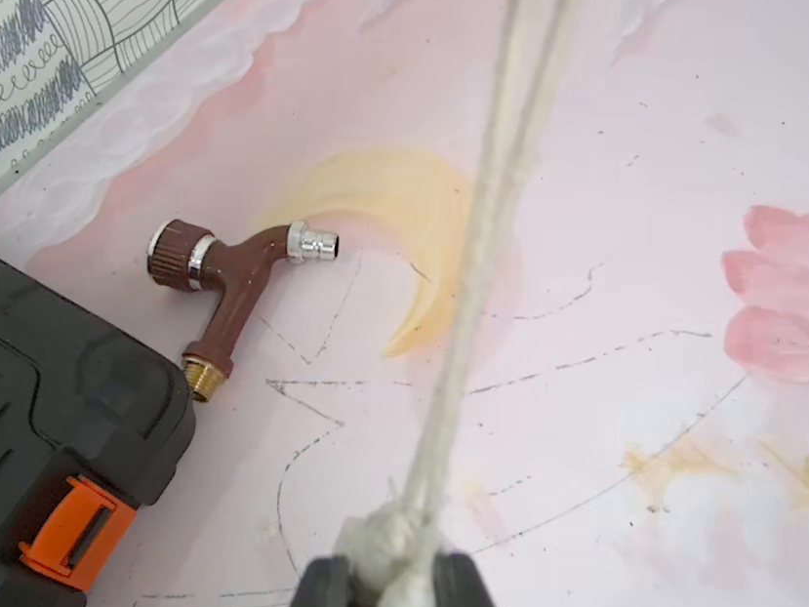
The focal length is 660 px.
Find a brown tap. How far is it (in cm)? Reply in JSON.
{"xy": [190, 260], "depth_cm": 38.2}
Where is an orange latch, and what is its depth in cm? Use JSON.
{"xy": [93, 516], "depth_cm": 28.3}
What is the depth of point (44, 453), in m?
0.271
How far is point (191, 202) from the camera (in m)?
0.449
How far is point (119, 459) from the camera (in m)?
0.289
